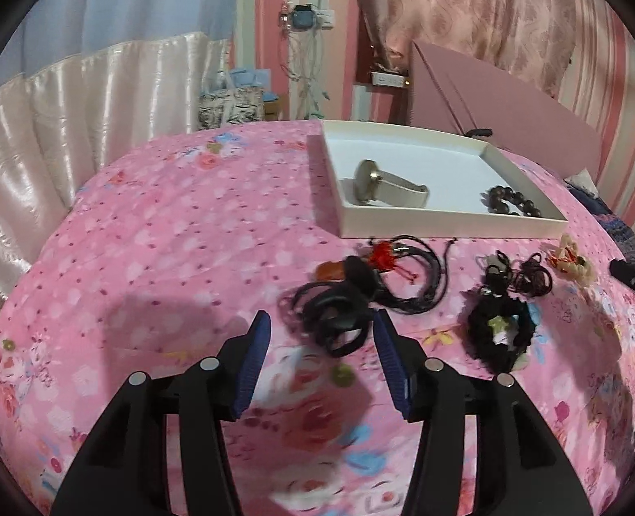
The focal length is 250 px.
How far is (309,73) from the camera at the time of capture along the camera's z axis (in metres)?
0.89

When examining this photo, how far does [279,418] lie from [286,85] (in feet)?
3.83

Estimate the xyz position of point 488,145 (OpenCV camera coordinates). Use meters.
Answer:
(0.322, -0.211, 0.364)

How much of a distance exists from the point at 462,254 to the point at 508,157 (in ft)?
1.42

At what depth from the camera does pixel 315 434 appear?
0.11 metres

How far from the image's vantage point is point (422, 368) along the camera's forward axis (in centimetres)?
7.4

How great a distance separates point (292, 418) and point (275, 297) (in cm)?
8.2

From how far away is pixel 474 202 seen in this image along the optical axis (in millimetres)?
271

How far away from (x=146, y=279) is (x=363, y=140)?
1.167ft

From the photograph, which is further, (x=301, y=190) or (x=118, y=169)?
(x=118, y=169)

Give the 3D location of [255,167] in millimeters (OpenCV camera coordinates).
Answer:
(-78, -113, 300)

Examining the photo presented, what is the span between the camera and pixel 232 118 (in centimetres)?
63.2

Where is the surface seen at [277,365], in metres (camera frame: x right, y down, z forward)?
(-0.023, 0.063, 0.137)

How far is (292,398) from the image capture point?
124 millimetres

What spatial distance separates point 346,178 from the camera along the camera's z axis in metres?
0.29

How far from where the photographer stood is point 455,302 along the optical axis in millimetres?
169

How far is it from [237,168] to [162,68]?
41.2 centimetres

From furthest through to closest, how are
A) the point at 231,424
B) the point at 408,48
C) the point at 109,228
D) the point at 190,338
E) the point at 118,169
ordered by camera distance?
the point at 408,48, the point at 118,169, the point at 109,228, the point at 190,338, the point at 231,424

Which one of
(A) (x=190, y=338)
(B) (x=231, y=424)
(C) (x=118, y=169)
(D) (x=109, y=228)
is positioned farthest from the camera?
(C) (x=118, y=169)

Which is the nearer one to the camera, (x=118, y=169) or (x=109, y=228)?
(x=109, y=228)

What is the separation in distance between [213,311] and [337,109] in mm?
1117

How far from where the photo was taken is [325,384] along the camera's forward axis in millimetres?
131

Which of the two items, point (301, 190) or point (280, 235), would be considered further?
point (301, 190)
